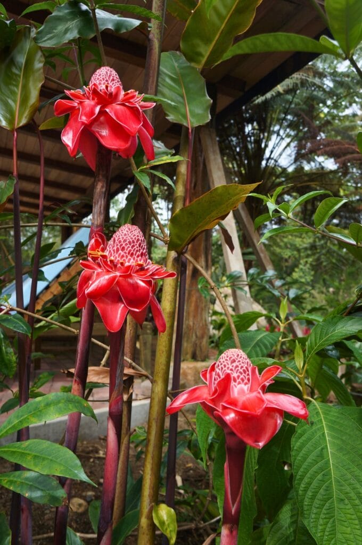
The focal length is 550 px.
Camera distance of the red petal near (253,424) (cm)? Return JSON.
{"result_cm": 56.0}

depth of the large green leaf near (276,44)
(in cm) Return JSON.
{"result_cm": 102.5}

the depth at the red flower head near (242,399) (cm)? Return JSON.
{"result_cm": 57.1}

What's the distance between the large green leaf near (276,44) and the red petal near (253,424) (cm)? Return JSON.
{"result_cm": 75.4}

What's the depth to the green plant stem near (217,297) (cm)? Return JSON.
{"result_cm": 80.0}

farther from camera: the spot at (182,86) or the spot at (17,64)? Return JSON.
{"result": "spot at (182,86)"}

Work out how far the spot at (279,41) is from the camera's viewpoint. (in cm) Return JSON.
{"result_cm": 101.8}

